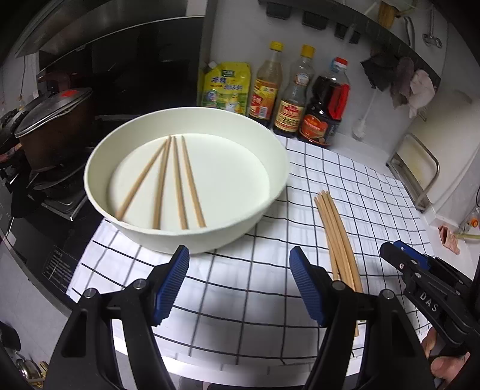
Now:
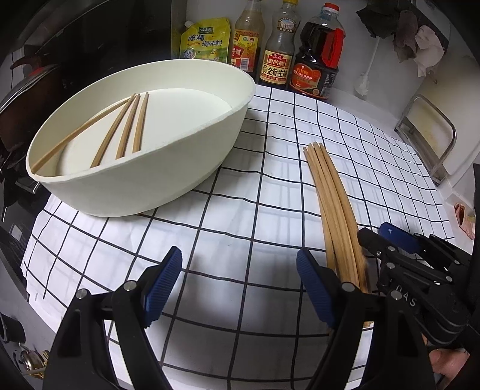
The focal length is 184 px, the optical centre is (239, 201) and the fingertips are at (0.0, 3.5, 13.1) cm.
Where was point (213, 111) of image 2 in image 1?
[247, 165]
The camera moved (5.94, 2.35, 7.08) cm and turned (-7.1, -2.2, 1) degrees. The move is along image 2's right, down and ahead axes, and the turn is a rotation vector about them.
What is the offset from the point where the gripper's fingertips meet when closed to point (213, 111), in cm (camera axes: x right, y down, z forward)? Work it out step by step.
In image 1: (247, 165)
Lens distortion: small
Corrected for the turn = (247, 165) rotated by (7.1, 2.2, -1) degrees = (254, 140)
Parallax in x = 254 - 213 = 41 px
Pixels from centre = 254 - 239 = 15 px
Depth = (focal length × move right - pixels from centre × move ahead) / parallax = (184 × 5.94 - 15 × 7.08) / 41 = (1092.96 - 106.2) / 41 = 986.76 / 41 = 24.1 cm
Right of the camera ≈ -3.8 cm
Down from the camera ≈ -13.1 cm
From the fingertips = (right, down, depth) - fingertips = (-3.8, -13.1, 24.1) - (0.0, 3.5, 13.1) = (-3.8, -16.6, 11.0) cm
Between the fingers? no
